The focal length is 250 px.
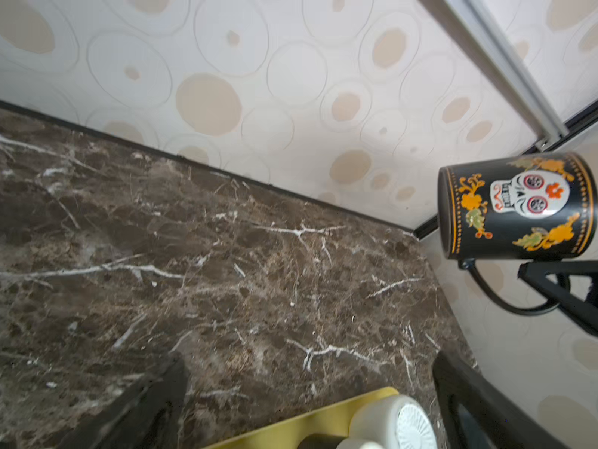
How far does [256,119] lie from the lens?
47.9cm

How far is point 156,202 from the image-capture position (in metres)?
0.40

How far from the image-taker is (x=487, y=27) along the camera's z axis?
14.81 inches

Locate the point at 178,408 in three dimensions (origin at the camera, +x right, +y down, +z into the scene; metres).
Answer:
(-0.042, 0.060, 0.090)

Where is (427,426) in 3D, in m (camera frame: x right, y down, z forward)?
(0.174, 0.254, 0.328)

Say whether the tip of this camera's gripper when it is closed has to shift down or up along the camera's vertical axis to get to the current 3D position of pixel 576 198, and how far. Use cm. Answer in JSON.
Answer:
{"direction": "up", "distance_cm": 7.1}

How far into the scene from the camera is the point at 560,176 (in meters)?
0.21

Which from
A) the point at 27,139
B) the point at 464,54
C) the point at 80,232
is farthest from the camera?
the point at 464,54

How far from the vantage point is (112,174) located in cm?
39.0

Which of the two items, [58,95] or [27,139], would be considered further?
[58,95]

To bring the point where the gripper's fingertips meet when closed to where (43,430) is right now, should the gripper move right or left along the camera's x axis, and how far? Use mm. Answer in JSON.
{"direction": "left", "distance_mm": 226}

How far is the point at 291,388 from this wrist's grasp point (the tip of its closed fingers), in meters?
0.31

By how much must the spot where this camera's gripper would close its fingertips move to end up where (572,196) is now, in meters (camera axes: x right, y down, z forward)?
(0.229, -0.074, 0.108)

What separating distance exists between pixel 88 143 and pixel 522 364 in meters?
1.01

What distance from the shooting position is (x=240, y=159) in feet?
1.77

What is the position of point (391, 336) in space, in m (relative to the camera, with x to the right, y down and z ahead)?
(0.195, 0.218, 0.515)

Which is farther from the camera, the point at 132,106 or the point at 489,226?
the point at 132,106

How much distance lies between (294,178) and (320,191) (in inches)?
3.46

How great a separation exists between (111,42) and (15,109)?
6.57 inches

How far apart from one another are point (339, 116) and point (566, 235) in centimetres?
39.1

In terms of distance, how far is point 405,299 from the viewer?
0.61 m

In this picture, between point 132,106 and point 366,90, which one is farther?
point 366,90

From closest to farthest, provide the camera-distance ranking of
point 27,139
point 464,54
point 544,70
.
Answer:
point 27,139 < point 464,54 < point 544,70

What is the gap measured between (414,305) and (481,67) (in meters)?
0.50

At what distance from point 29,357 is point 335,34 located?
51.9 cm

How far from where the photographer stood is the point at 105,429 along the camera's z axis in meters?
0.06

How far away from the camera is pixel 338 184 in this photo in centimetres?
65.4
